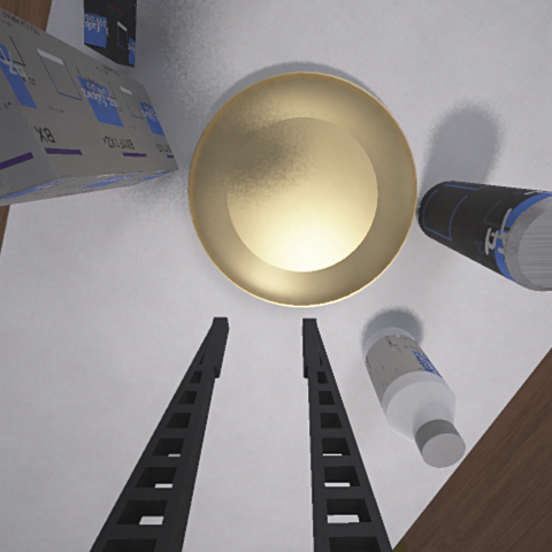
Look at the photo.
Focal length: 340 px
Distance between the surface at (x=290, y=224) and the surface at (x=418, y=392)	17 cm
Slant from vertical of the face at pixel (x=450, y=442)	90 deg
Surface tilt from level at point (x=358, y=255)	25 deg
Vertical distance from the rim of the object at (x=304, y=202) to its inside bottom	2 cm
